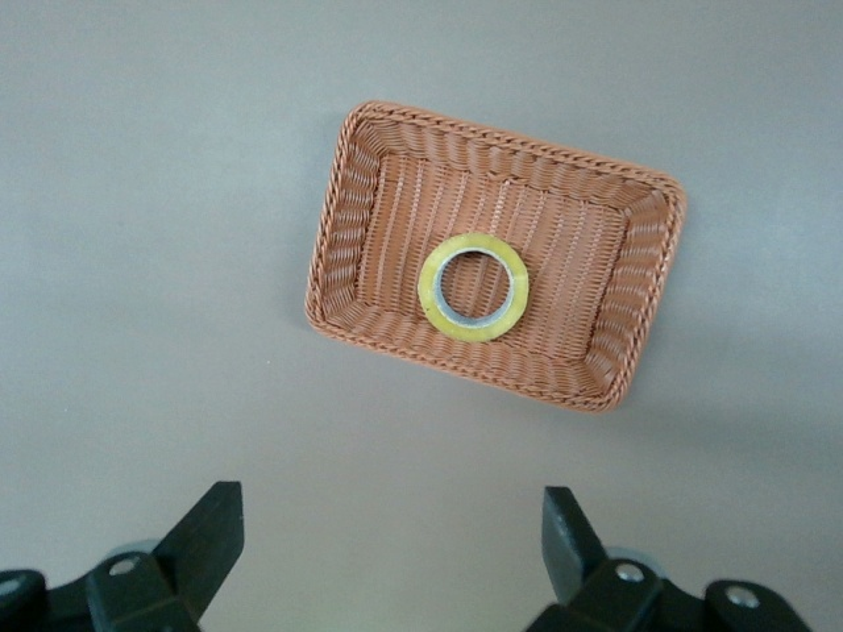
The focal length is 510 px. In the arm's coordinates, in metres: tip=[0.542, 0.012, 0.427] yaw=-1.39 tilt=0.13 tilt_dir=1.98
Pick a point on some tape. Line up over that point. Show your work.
Tape: pixel (472, 329)
Where the gripper would land: (464, 334)
Gap right in the image ≈ 0.009 m
Gap up in the image ≈ 0.005 m
Image right, in the arm's axes = (cos(yaw), sin(yaw)) = (cos(-1.39), sin(-1.39)) = (0.180, -0.984)
Image up, in the arm's axes = (-sin(yaw), cos(yaw)) = (0.984, 0.180)
Move = gap right × image right + gap up × image up = 0.009 × (0.180, -0.984) + 0.005 × (0.984, 0.180) = (0.007, -0.008) m
Target = tip + move = (0.542, 0.012) + (0.007, -0.008) = (0.549, 0.004) m
Length of the move = √(0.007² + (-0.008)²) = 0.011 m
Lined up before moving (within 0.02 m)? 0.011 < 0.02, so yes
